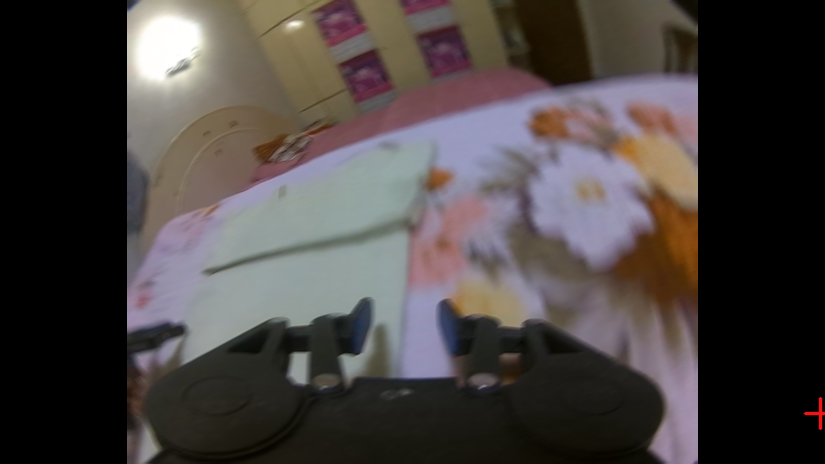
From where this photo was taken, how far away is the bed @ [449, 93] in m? Somewhere near 1.37 m.
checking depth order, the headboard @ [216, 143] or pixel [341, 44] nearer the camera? It looks like the headboard @ [216, 143] is nearer.
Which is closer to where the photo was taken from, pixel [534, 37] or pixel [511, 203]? Pixel [511, 203], it seems.
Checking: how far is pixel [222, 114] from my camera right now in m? It's 1.30 m away.
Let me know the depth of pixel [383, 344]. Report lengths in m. 0.16 m, roughly.
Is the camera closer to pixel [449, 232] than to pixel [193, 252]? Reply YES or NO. YES
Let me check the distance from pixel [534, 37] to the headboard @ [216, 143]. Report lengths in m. The distance is about 2.97 m.
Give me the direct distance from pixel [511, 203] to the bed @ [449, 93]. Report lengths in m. They're about 1.44 m apart.
